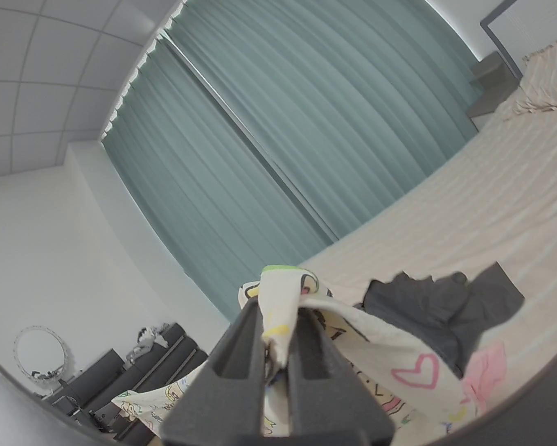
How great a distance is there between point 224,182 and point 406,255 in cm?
148.7

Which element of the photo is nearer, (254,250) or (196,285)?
(254,250)

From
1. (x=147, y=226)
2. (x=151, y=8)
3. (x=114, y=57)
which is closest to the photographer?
(x=151, y=8)

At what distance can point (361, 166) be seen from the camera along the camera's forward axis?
55.44 inches

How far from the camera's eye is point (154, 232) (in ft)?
7.316

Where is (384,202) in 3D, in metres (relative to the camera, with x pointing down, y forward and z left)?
(-0.130, 1.448, -0.775)

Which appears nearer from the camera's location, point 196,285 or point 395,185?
point 395,185

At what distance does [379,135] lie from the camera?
4.265ft

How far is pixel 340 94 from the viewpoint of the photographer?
126.7 cm

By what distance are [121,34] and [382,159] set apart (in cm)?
250.8

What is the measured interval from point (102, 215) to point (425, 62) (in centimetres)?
318.2

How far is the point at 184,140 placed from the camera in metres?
1.737

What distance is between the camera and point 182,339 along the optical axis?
6.159 ft

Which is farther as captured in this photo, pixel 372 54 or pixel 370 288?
pixel 372 54

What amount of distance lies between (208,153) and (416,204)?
159.6cm

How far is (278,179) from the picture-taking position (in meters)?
1.614

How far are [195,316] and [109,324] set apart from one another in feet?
2.907

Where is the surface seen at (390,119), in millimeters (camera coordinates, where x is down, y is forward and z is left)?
(-680, 1238, -778)

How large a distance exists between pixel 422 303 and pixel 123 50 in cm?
271.9

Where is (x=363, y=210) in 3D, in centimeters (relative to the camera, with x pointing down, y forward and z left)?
(-7.9, 151.5, -63.1)

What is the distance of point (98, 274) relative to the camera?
1.804 m

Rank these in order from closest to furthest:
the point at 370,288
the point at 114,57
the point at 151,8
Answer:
the point at 370,288, the point at 151,8, the point at 114,57

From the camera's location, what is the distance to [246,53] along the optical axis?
131.4cm
